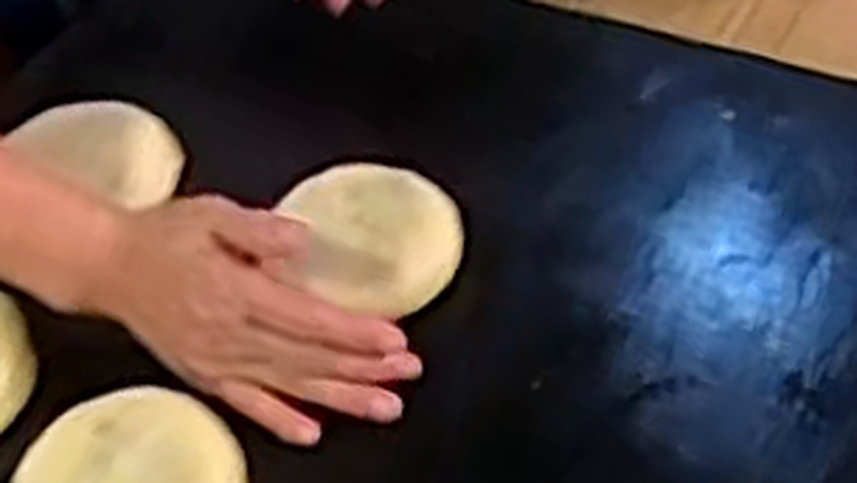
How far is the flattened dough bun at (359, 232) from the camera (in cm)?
81.1
